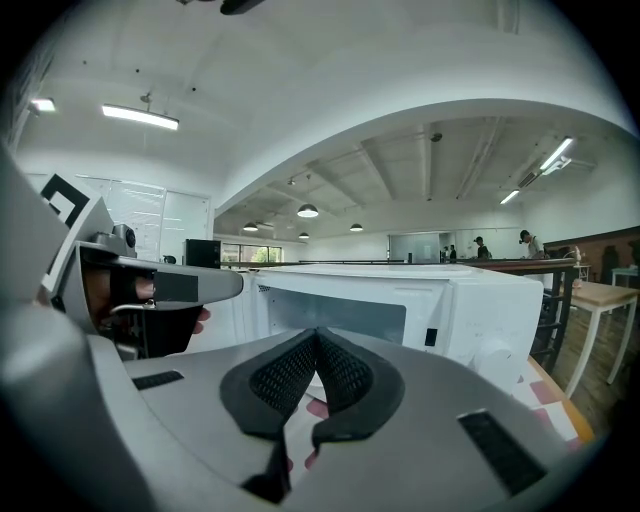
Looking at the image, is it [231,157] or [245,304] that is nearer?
[245,304]

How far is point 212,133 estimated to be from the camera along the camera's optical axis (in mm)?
2297

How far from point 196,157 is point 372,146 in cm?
387.4

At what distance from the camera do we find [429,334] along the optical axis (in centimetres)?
13.6

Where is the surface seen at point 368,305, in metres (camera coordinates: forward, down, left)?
(0.423, 0.157, -0.150)

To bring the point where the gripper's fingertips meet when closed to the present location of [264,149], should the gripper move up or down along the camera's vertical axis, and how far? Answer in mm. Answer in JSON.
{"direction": "up", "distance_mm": 1579}

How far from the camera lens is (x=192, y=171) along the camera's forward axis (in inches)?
94.47

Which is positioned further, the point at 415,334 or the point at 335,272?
the point at 335,272

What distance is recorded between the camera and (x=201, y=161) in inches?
98.51

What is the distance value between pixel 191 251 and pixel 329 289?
169.9cm

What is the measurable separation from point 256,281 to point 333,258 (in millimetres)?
5487

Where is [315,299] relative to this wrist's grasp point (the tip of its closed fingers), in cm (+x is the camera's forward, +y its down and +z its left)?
(39.9, 10.8, 0.2)

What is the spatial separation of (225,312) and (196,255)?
4.974 ft

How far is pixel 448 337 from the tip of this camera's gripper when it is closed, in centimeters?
13.5

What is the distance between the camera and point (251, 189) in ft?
7.156

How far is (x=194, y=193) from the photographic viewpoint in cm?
249.1

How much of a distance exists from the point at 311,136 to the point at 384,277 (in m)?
1.728

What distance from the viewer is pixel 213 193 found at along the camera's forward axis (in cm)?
279.6

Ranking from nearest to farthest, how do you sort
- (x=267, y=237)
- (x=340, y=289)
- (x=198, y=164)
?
(x=340, y=289) < (x=198, y=164) < (x=267, y=237)

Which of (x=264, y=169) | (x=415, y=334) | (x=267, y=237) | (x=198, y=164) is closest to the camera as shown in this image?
(x=415, y=334)

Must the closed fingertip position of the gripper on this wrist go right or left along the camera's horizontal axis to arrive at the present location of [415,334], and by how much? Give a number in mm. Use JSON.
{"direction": "right", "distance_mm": 120}

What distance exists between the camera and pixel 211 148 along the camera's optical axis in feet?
8.574

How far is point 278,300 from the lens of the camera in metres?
0.384

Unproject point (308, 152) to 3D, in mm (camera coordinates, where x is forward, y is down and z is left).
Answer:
(1420, -1058, 100)

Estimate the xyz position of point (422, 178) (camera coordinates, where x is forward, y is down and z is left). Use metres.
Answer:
(3.635, -2.173, -3.053)

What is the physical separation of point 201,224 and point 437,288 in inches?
144.22
